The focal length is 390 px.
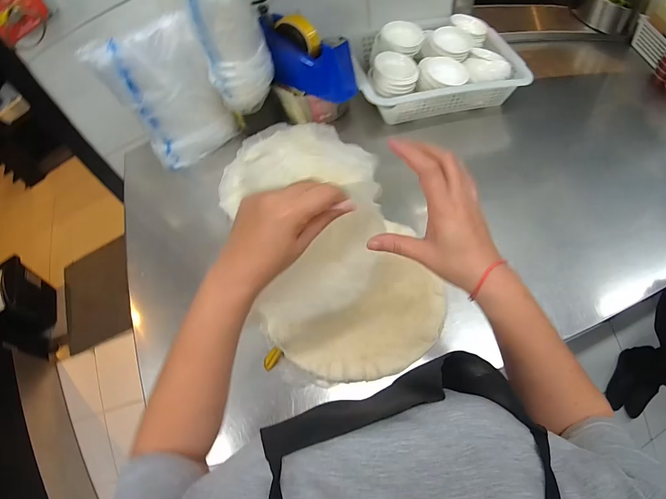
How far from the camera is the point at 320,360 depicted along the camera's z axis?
19.60 inches

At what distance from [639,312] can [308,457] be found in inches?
57.94

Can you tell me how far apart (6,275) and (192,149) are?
131.0 cm

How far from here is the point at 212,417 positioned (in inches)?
12.39

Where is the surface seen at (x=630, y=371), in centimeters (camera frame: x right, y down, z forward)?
(129.0, 47.6, 125.3)

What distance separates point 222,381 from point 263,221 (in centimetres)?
14.6

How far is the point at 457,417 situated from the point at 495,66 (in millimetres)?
629

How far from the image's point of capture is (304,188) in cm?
30.8

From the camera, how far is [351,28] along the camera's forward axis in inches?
26.32

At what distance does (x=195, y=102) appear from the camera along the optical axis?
59.6 centimetres

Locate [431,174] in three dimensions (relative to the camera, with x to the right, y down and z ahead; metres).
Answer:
(0.079, -0.062, 0.305)

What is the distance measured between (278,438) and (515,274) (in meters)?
0.24

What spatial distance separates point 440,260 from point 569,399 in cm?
17.3

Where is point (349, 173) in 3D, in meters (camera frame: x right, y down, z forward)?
(0.018, -0.083, 0.418)

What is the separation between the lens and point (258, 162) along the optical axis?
1.496 feet

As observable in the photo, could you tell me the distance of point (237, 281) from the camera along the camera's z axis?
306mm

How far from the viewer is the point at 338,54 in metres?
0.54

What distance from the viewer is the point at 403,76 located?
2.016 ft
